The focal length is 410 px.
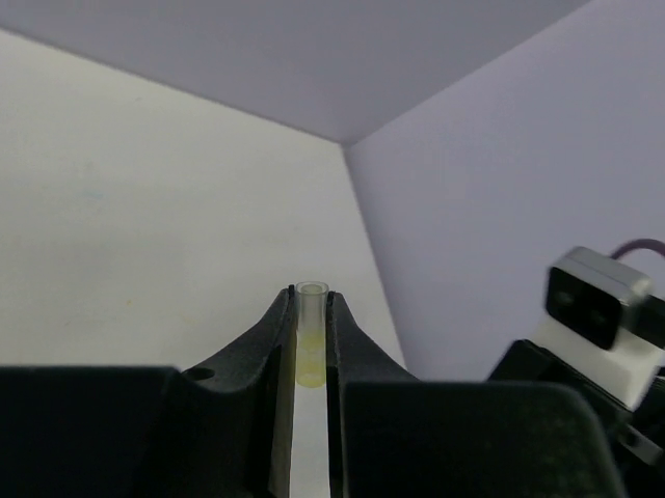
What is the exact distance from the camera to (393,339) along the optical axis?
2.568 feet

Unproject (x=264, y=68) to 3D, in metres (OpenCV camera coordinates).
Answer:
(-0.096, -0.265, 0.586)

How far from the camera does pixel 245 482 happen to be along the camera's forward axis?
6.9 centimetres

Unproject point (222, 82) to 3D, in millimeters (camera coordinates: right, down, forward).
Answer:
(-157, -247, 589)

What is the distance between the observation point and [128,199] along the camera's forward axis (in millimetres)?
458

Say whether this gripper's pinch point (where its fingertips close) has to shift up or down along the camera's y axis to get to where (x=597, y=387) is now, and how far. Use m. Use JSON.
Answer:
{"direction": "down", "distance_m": 0.053}

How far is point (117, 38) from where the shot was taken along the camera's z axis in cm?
46.9

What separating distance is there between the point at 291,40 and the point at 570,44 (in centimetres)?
45.5

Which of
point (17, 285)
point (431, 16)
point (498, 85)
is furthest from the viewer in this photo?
point (498, 85)

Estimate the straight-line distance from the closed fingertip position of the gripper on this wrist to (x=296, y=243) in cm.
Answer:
51.2

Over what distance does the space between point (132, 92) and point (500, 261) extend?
2.066 feet

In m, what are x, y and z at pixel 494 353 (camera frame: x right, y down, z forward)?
(0.293, 0.183, 0.728)

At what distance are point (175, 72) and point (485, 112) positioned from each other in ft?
1.718

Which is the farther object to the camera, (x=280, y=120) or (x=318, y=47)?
(x=280, y=120)

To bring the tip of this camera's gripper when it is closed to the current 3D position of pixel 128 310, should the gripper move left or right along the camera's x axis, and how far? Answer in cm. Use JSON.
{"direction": "left", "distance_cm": 20.3}

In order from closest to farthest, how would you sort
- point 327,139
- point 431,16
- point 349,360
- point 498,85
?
1. point 349,360
2. point 431,16
3. point 498,85
4. point 327,139

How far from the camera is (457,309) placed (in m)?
0.766

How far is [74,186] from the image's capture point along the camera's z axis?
0.416 m

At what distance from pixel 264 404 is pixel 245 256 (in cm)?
50.6

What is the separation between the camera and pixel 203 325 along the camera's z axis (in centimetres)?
47.8

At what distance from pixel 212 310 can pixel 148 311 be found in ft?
0.265

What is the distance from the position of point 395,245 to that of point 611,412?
2.133 ft

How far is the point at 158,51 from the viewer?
0.501 metres

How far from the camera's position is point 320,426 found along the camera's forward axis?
56.7cm

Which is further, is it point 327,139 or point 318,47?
point 327,139

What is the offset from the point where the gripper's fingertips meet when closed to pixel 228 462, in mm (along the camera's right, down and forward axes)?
(-9, 13, -91)
